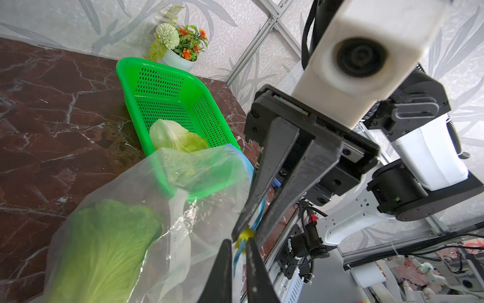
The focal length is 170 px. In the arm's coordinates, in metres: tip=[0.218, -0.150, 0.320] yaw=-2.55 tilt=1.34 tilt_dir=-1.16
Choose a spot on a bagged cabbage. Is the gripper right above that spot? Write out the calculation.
Bagged cabbage: pixel (169, 135)
Going straight down, the gripper lands: below the picture
Gap right in the picture: about -0.041 m
Gap up in the picture: about 0.267 m
Picture right, in the arm's axes = (cos(yaw), sin(yaw)) = (cos(-2.55), sin(-2.55)) = (-0.830, -0.558)
Picture up, in the arm's axes = (-sin(yaw), cos(yaw)) = (0.558, -0.830)
Move = gap right * picture right + gap up * picture up = -0.041 * (-0.830, -0.558) + 0.267 * (0.558, -0.830) = (0.183, -0.199) m
Target = tip + move = (0.218, -0.150) + (0.183, -0.199) = (0.401, -0.349) m
Length of the move = sqrt(0.183^2 + (-0.199)^2) = 0.270 m
Lined up (within 0.02 m)? 0.270 >= 0.02, so no
